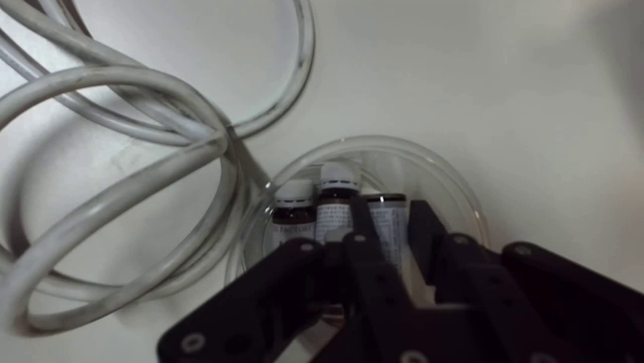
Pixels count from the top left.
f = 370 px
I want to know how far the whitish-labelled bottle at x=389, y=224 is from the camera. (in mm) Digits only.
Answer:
182
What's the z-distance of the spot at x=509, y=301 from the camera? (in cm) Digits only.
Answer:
9.0
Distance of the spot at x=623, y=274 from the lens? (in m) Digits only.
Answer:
0.299
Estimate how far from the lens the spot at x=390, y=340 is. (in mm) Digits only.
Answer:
74
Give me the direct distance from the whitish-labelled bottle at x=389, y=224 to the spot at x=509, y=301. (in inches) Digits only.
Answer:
3.7
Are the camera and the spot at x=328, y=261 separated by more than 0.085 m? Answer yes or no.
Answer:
Yes
